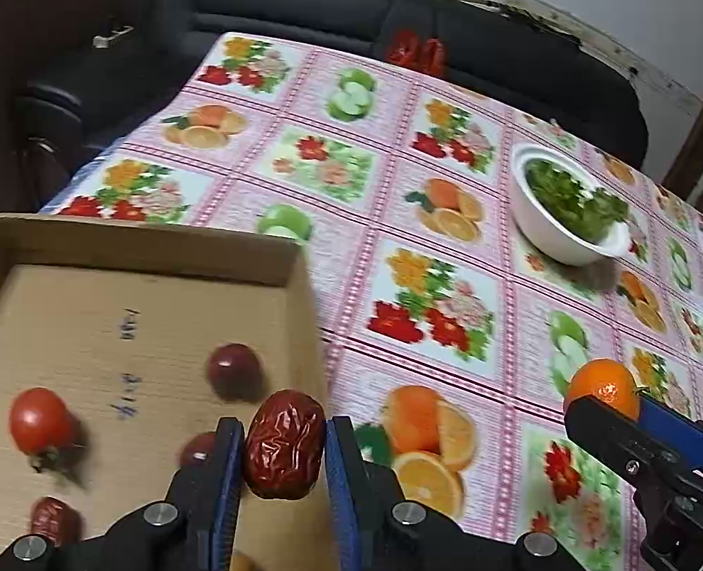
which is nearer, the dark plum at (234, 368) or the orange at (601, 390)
orange
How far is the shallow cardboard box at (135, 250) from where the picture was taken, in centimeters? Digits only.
24.3
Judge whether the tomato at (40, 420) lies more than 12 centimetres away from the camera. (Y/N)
Y
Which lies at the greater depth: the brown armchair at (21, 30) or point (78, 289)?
brown armchair at (21, 30)
